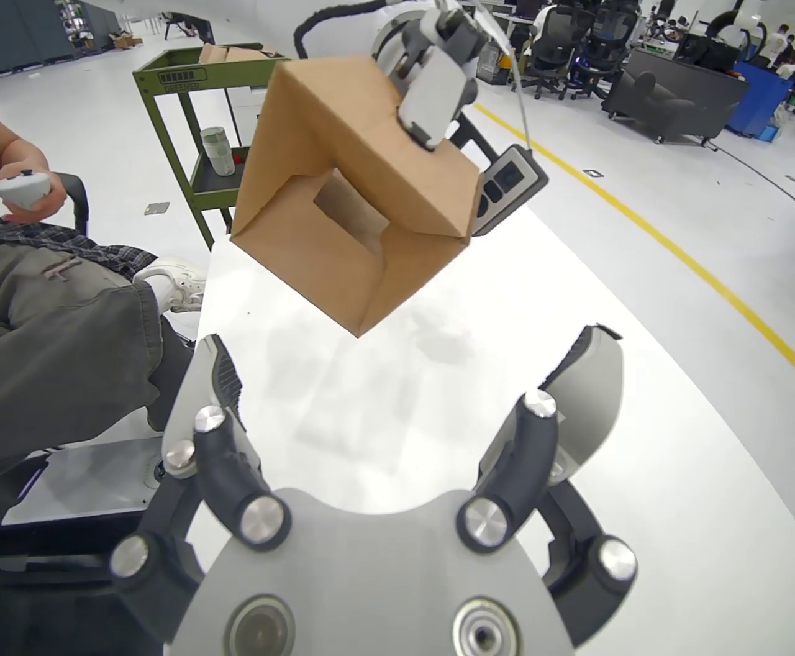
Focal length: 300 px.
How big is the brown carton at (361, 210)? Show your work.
Actual size: about 8.3 cm
Endpoints: (262, 109), (428, 279)
Size in the image = sqrt((428 - 262)^2 + (279 - 109)^2) = 238 px
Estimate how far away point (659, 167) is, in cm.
223.4
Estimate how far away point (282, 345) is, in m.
0.38
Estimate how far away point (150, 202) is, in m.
1.61
